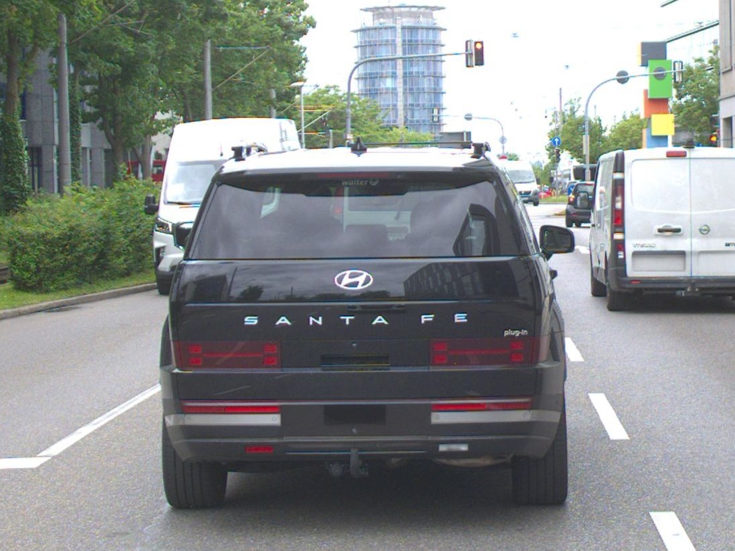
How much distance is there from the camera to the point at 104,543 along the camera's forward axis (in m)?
10.2

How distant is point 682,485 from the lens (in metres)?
11.8

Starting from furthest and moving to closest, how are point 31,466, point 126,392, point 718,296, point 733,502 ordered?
point 718,296 → point 126,392 → point 31,466 → point 733,502

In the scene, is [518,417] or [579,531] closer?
[518,417]

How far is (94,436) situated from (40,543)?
4.87 metres

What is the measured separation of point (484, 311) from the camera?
31.8ft

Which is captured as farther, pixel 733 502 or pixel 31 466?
pixel 31 466

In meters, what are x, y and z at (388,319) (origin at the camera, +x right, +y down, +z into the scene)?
(0.09, 0.18, 9.58)

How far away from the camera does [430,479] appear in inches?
402

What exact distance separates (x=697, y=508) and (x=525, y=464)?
163cm

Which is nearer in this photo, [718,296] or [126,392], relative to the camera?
[126,392]

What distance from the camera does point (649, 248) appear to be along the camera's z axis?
26300 millimetres

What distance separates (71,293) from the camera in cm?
3362

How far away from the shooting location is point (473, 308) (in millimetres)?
9632

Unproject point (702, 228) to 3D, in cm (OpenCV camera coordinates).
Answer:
(382, -54, 2622)

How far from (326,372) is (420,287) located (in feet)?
1.80

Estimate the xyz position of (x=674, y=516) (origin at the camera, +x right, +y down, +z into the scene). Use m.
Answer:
(1.43, 1.11, 10.72)

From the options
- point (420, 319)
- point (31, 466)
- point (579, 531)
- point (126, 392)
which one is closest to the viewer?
point (420, 319)

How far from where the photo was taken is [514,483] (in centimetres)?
1046

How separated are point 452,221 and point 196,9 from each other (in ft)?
208

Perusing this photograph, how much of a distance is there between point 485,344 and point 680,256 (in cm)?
1686

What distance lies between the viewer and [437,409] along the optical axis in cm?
962

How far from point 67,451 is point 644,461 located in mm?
3596
